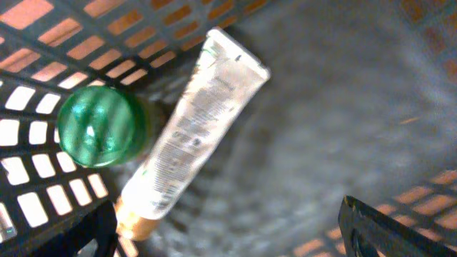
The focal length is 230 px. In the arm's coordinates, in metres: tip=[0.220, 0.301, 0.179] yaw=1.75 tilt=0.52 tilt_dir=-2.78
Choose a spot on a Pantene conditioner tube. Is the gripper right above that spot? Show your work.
Pantene conditioner tube: pixel (230, 75)
Going straight down, the gripper lands at: (242, 168)
Gap right in the picture ≈ -0.010 m
Gap up in the picture ≈ 0.091 m
Picture right, in the arm's axes = (cos(yaw), sin(yaw)) = (cos(1.75), sin(1.75)) = (-0.178, 0.984)
Picture up, in the arm's axes = (-sin(yaw), cos(yaw)) = (-0.984, -0.178)
Move = gap right × picture right + gap up × picture up = -0.010 × (-0.178, 0.984) + 0.091 × (-0.984, -0.178) = (-0.088, -0.026) m
New position = tip + move = (0.220, 0.301) + (-0.088, -0.026) = (0.132, 0.275) m
Distance to move = √((-0.088)² + (-0.026)²) = 0.092 m
Lined up (within 0.02 m)? 0.092 ≥ 0.02, so no
